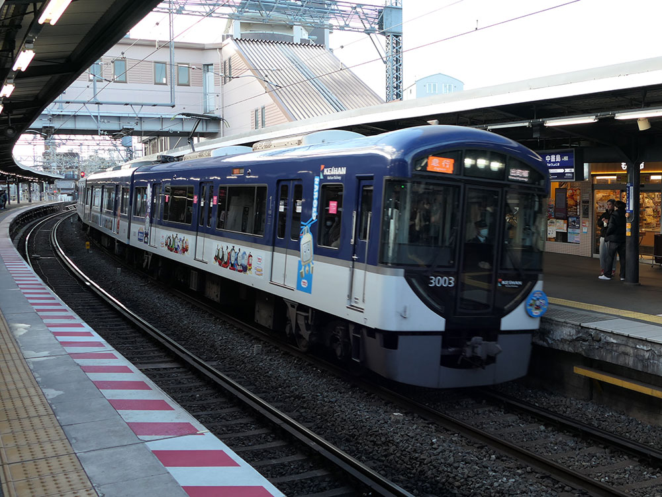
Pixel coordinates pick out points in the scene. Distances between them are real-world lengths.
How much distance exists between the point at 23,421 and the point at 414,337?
392cm

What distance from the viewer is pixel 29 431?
5531 mm

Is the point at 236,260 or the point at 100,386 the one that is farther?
the point at 236,260

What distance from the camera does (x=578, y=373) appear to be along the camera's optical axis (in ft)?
25.8

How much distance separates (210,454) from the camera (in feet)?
17.2

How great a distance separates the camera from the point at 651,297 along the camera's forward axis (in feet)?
32.6

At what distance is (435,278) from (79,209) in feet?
101

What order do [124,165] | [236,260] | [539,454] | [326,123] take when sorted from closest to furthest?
1. [539,454]
2. [236,260]
3. [326,123]
4. [124,165]

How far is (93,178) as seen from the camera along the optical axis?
26.5 meters

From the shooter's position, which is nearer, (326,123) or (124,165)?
(326,123)

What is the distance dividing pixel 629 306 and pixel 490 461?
15.0ft

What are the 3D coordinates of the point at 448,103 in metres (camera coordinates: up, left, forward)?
(2.53, -2.05, 11.18)

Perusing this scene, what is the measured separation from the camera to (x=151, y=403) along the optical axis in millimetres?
6535

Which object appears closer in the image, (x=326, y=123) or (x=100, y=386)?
(x=100, y=386)

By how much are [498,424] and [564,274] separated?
678 cm

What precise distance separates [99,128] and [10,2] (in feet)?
94.2

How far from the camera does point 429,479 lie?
5430mm

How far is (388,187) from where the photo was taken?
6879 millimetres

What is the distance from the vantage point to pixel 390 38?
23.4 meters

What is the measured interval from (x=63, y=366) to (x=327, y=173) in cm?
398

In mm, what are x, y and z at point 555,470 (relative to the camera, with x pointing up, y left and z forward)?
(-1920, -1943, 5551)

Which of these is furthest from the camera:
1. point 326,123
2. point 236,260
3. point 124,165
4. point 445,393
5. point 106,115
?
point 106,115

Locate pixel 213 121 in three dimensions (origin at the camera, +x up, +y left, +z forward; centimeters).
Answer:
(822, 762, 4150)
